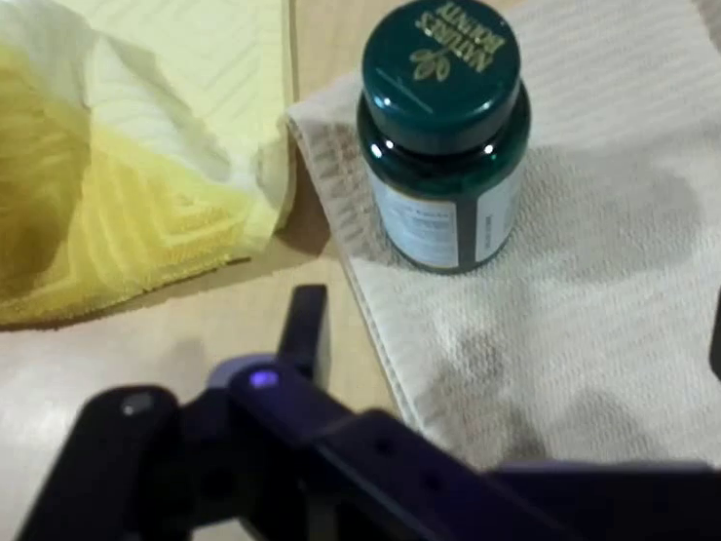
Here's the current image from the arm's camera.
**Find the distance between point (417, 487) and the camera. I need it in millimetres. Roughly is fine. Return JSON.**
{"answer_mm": 85}

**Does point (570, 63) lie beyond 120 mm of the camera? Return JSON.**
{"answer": true}

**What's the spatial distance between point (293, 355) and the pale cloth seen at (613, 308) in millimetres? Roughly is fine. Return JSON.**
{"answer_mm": 166}

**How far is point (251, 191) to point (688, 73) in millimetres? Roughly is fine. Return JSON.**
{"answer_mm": 179}

